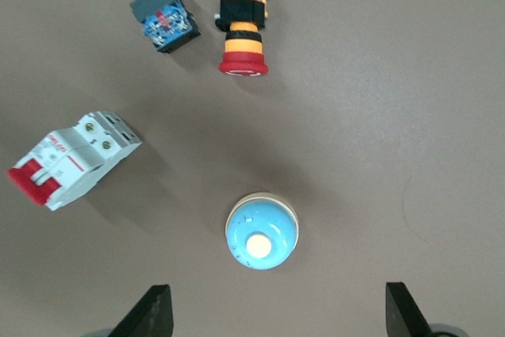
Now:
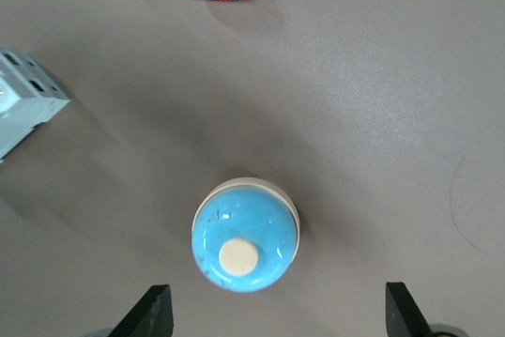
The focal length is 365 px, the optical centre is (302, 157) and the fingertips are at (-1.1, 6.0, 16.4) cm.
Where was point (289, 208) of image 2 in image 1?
[291, 213]
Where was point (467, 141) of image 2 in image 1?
[414, 165]
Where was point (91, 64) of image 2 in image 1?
[156, 118]
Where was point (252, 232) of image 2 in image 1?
[267, 229]
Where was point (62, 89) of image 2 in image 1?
[137, 135]
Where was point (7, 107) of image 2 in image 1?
[113, 154]
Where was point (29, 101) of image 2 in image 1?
[124, 148]
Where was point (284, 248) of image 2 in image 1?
[288, 239]
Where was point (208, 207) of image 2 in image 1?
[238, 214]
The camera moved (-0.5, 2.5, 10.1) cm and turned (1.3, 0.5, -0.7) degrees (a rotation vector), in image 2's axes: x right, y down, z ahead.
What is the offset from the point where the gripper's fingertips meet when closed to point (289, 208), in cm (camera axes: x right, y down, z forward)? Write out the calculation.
Same point in image 1: (291, 213)
Lens distortion: small
Corrected for the turn = (291, 213) rotated by (-1.3, -0.5, 0.7) degrees = (287, 221)
Parallax in y = 221 − 208 = 13 px
Pixels from centre = 221 − 157 = 64 px
Depth = (focal length × move down − pixels from centre × move ahead) ÷ parallax = (365 × 2.5 − 64 × 10.1) ÷ 13 = (912.5 − 646.4) ÷ 13 = 266.1 ÷ 13 = 20.5 cm
Right of the camera = (x − centre x) × depth ÷ focal length = (289 − 302) × 20.5 ÷ 365 = -0.7 cm
Down from the camera = (y − centre y) × depth ÷ focal length = (208 − 157) × 20.5 ÷ 365 = 2.9 cm
From the fingertips = (right, down, depth) − fingertips = (-0.7, 2.9, 20.5) − (-1.1, 6.0, 16.4) = (0.4, -3.1, 4.1) cm
Would closing now pinch that exact spot? no
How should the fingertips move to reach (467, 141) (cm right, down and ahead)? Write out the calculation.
Same point in image 1: (414, 165)
Lens distortion: small
Corrected for the turn = (414, 165) rotated by (-1.3, -0.5, 0.7) degrees = (410, 175)
Parallax in x = 410 − 467 = -57 px
Pixels from centre = 410 − 302 = 108 px
Depth = (focal length × move right − pixels from centre × move ahead) ÷ parallax = (365 × (-0.5) − 108 × 10.1) ÷ (-57) = (-182.5 − 1090.8) ÷ (-57) = -1273.3 ÷ (-57) = 22.3 cm
Right of the camera = (x − centre x) × depth ÷ focal length = (467 − 302) × 22.3 ÷ 365 = 10.1 cm
Down from the camera = (y − centre y) × depth ÷ focal length = (141 − 157) × 22.3 ÷ 365 = -1.0 cm
From the fingertips = (right, down, depth) − fingertips = (10.1, -1.0, 22.3) − (-1.1, 6.0, 16.4) = (11.2, -7.0, 5.9) cm
Would closing now pinch that exact spot? no
